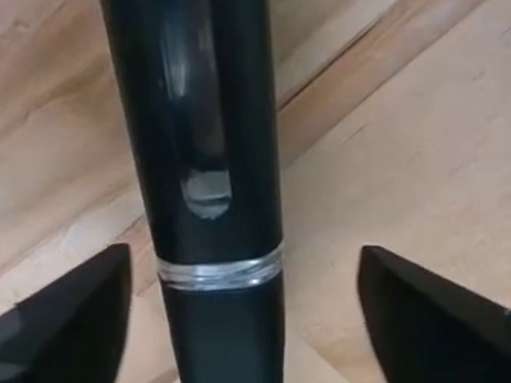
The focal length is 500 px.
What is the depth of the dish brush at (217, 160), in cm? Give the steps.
Actual size ≈ 2.5 cm
Edges: (136, 166), (276, 156)
Size in the image = sqrt((276 - 136)^2 + (166 - 156)^2) = 140 px
Depth = focal length * actual size / size in the image = 500 * 2.5 / 140 = 8.9 cm
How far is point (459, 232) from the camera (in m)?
0.13
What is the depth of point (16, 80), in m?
0.11
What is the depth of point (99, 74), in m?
0.11
